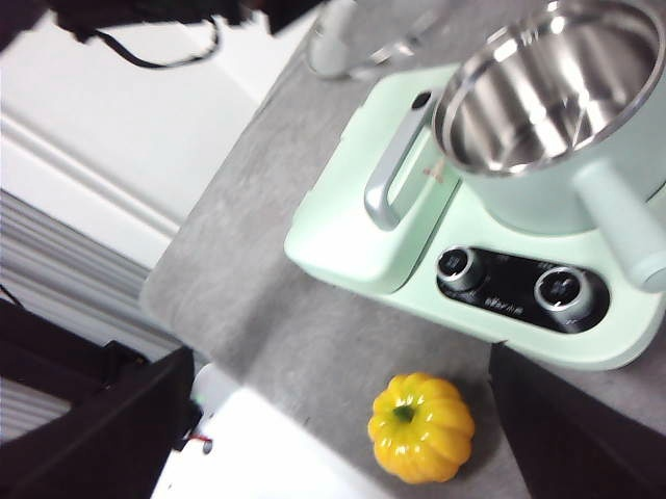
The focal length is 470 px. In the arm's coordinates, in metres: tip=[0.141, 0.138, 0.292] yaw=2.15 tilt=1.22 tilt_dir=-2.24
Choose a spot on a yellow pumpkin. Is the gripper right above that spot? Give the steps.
Yellow pumpkin: pixel (421, 423)
Spot straight below the gripper: below the image
Gap right in the image ≈ -0.103 m
Gap up in the image ≈ 0.076 m
Image right, in the arm's axes = (cos(yaw), sin(yaw)) = (cos(2.15), sin(2.15)) = (-0.547, 0.837)
Image up, in the arm's axes = (-sin(yaw), cos(yaw)) = (-0.837, -0.547)
Move = gap right × image right + gap up × image up = -0.103 × (-0.547, 0.837) + 0.076 × (-0.837, -0.547) = (-0.007, -0.128) m
Goal = tip + move = (0.141, 0.138) + (-0.007, -0.128) = (0.134, 0.010) m
Length of the move = √((-0.007)² + (-0.128)²) = 0.128 m
Lined up (within 0.02 m)? 0.128 ≥ 0.02, so no
